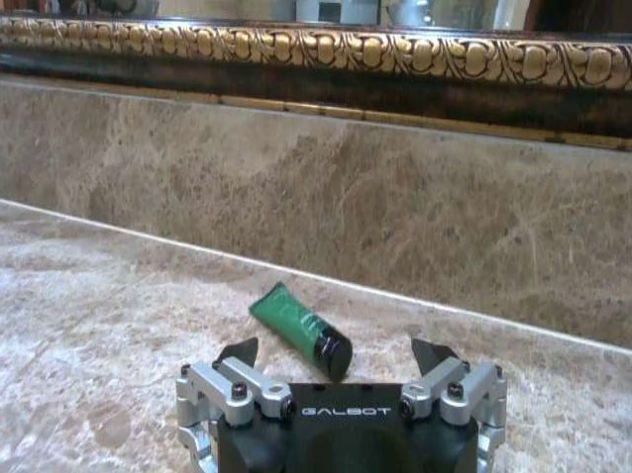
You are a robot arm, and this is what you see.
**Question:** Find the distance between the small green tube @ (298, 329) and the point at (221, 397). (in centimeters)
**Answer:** Around 12.0 centimeters.

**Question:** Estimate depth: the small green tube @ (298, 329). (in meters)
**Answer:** Around 0.244 meters.

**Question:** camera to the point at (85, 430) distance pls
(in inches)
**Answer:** Around 7.4 inches.

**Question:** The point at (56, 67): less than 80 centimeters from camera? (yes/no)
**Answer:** Yes.

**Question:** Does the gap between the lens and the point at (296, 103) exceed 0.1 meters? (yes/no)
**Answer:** Yes.

